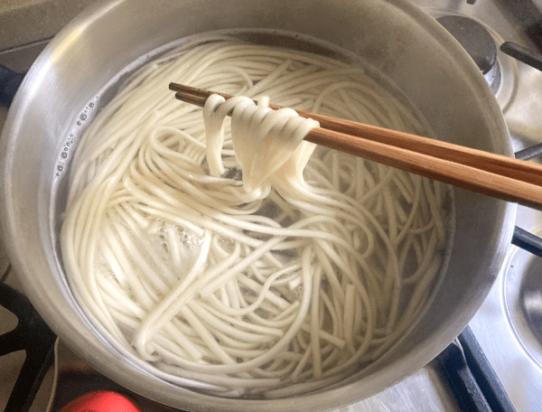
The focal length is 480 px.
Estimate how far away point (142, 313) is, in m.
0.290
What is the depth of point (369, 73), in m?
0.360
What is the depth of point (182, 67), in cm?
36.0
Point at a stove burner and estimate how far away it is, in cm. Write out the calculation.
Location: (476, 45)
Opposite edges: (453, 15), (500, 79)
Apparent size = sqrt((500 - 453)^2 + (79 - 15)^2) = 79 px
Physical size: about 5.5 cm
Depth = focal length * physical size / apparent size = 480 * 5.5 / 79 = 33.4 cm
